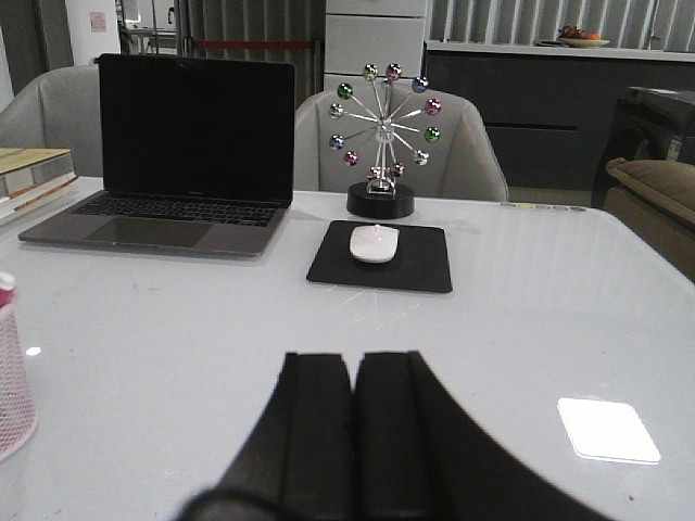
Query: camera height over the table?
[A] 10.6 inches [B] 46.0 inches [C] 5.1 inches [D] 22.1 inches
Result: A
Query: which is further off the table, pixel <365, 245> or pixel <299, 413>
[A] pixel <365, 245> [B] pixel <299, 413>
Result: B
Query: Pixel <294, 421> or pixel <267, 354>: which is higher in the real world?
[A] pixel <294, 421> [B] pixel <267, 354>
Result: A
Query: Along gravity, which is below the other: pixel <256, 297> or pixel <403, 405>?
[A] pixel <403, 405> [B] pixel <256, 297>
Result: B
